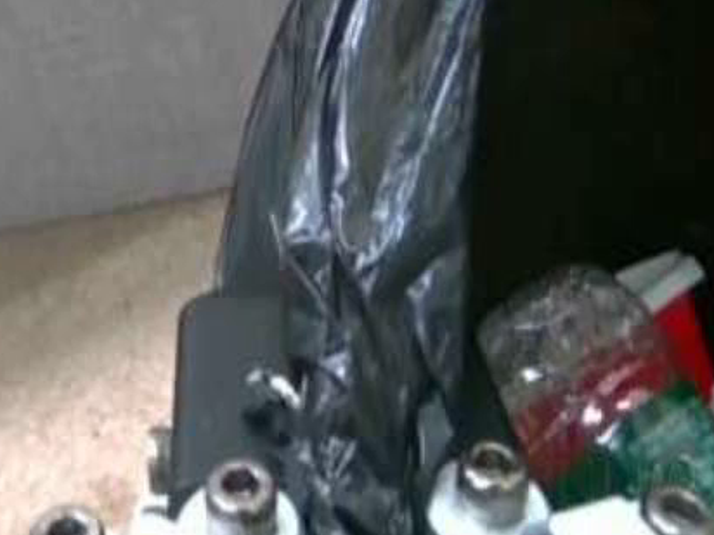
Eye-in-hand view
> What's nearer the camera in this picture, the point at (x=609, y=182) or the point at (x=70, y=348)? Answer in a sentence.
Of the point at (x=609, y=182) and the point at (x=70, y=348), the lower depth value goes to the point at (x=609, y=182).
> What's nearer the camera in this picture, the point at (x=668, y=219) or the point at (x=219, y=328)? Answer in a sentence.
Of the point at (x=668, y=219) and the point at (x=219, y=328), the lower depth value goes to the point at (x=219, y=328).
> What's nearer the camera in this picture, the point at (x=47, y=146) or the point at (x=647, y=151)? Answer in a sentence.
Of the point at (x=47, y=146) and the point at (x=647, y=151), the lower depth value goes to the point at (x=647, y=151).
